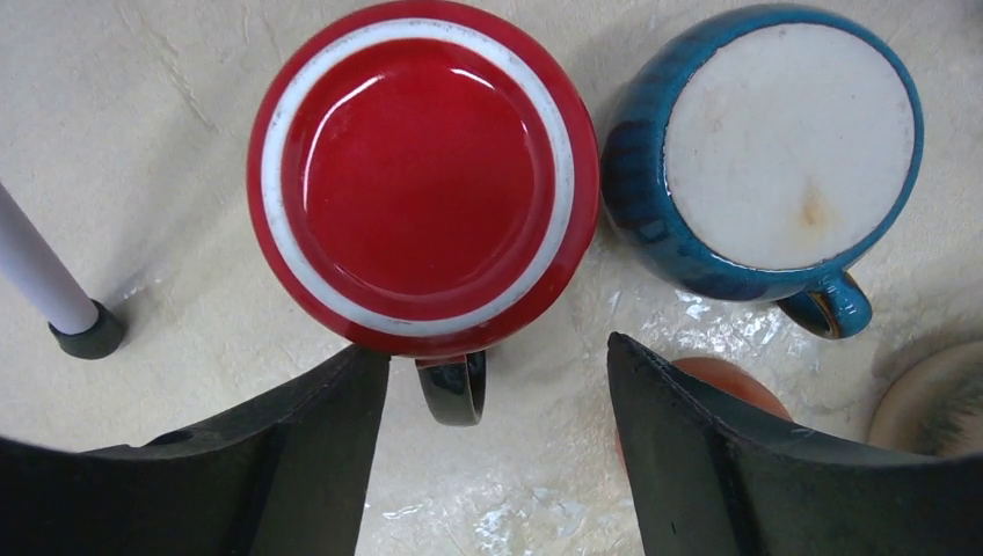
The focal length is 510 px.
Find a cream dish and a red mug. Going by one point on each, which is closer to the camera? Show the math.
Cream dish: at (940, 400), depth ≈ 16.3 cm
Red mug: at (422, 174), depth ≈ 11.1 cm
Depths: 11.1 < 16.3
Answer: red mug
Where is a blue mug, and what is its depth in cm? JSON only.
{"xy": [766, 151], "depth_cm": 12.8}
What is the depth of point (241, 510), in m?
0.06
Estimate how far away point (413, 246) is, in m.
0.11
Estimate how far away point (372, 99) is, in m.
0.11
